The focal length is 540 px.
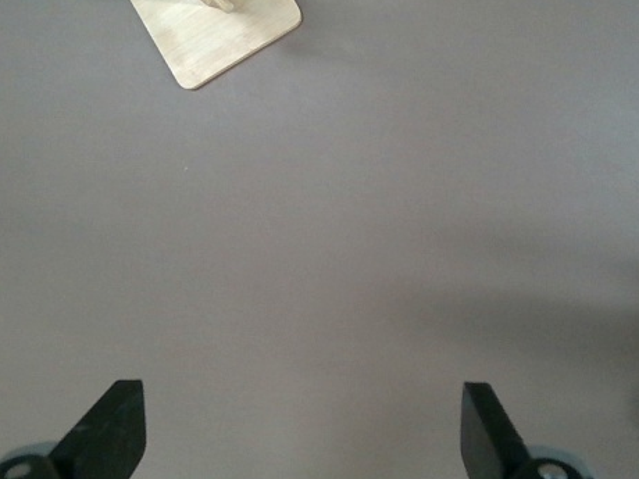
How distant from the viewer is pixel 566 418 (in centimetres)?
64.7

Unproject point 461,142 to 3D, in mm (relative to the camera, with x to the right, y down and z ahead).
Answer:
(162, -111, 602)

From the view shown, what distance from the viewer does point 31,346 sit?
700 mm

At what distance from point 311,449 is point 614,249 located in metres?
0.436

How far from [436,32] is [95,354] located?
1.866 feet

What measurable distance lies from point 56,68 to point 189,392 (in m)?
0.425

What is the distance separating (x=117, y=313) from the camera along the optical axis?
68.1cm

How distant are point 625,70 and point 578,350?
12.80 inches

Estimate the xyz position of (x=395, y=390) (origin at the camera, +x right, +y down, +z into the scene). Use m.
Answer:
(0.092, 0.183, 0.662)

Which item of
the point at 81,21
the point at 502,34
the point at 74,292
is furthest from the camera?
the point at 74,292

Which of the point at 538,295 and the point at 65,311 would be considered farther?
the point at 65,311

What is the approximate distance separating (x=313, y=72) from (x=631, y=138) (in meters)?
0.365

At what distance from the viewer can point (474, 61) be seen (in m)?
0.585

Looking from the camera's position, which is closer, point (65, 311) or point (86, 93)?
point (86, 93)

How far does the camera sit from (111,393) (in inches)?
5.72

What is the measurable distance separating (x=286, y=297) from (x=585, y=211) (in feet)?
1.184

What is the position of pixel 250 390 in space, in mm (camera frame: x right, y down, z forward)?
(-85, 187, 681)

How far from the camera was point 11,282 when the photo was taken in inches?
27.06

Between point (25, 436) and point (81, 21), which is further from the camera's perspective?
point (25, 436)

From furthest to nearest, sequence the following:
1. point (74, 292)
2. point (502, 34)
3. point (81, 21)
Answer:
1. point (74, 292)
2. point (81, 21)
3. point (502, 34)

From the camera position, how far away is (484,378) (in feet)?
2.126

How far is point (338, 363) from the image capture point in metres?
0.663

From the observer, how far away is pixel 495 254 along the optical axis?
2.037ft
